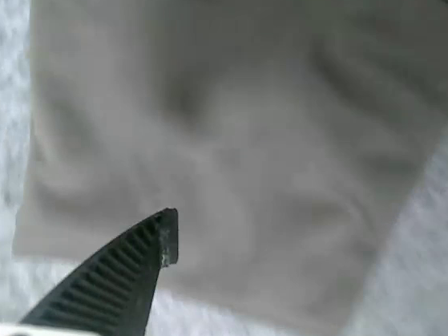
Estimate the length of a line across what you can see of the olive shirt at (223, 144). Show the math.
Actual size ≈ 18.3 cm
Edges: (31, 132), (427, 158)
Size in the image = √((427 − 31)² + (158 − 132)²) = 397 px
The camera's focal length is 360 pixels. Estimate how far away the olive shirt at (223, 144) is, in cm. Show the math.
Distance = focal length × actual size ÷ size in the image = 360 × 18.3 ÷ 397 = 16.6 cm
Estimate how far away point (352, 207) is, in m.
0.171
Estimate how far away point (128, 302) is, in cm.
9.0
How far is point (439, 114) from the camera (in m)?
0.153
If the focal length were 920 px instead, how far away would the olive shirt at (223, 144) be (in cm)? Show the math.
Distance = focal length × actual size ÷ size in the image = 920 × 18.3 ÷ 397 = 42.4 cm
